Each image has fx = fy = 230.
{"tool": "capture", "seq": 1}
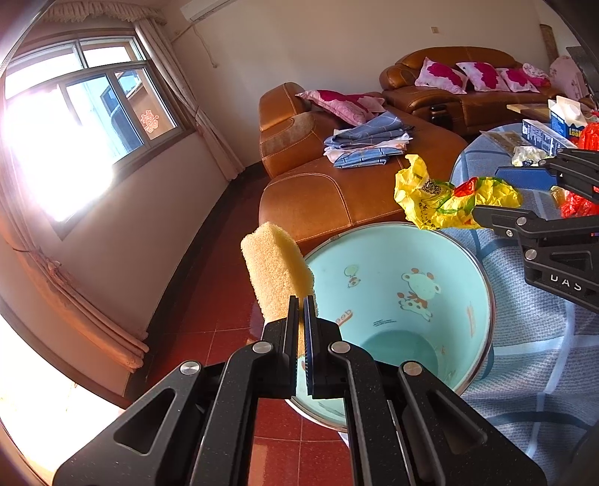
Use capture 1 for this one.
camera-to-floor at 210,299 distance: 129.5 cm
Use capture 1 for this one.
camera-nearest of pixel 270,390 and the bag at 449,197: Pixel 270,390
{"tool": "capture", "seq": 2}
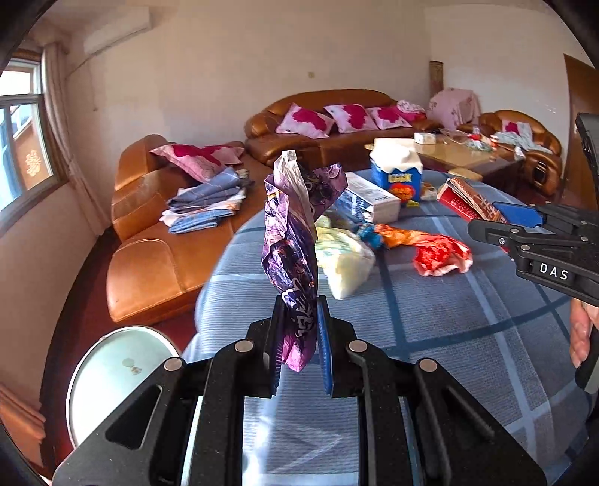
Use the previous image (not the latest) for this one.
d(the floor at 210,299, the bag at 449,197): 137.1 cm
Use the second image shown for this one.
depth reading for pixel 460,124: 236.8 cm
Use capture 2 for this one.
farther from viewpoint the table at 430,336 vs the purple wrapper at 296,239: The table
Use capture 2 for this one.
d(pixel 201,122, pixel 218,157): 92.1 cm
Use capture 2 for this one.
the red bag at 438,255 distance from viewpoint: 21.6 cm
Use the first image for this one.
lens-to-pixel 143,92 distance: 159.2 cm
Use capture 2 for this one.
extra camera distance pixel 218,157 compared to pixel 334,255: 133.7 cm
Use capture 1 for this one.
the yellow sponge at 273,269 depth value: 13.9 cm
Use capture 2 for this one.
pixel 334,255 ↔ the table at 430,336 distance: 12.3 cm
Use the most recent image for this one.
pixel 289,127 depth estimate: 192.8 cm
